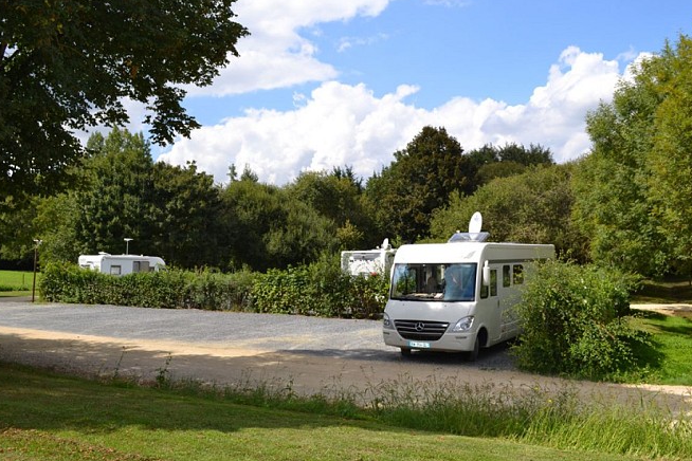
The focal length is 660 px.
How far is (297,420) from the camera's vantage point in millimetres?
6985

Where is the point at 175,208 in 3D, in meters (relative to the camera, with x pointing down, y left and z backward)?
(-1.48, 11.63, -44.42)

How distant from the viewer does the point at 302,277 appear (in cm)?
2349

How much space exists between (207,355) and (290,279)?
9390 mm

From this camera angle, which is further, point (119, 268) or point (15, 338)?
point (119, 268)

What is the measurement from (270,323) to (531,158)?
49678 mm

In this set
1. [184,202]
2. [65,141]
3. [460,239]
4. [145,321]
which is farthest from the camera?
[184,202]

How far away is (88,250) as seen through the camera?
142ft

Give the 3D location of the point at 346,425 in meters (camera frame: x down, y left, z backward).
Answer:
(2.02, 0.00, -6.83)

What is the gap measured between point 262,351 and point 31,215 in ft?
129

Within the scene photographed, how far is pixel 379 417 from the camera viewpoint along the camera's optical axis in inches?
308

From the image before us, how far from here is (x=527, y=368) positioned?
12.3 metres

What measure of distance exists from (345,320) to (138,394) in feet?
44.0

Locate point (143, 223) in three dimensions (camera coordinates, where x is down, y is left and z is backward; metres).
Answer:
(-0.46, 13.65, -43.93)

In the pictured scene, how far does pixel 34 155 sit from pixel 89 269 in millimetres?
21312

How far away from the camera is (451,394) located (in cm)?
832

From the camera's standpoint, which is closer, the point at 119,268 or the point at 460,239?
the point at 460,239

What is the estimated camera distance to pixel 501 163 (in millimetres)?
60343

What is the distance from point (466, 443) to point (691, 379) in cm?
727

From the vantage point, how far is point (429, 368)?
12676 millimetres

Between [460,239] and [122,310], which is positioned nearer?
[460,239]

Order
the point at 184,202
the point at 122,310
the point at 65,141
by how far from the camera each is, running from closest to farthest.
the point at 65,141, the point at 122,310, the point at 184,202

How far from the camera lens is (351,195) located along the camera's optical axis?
202ft
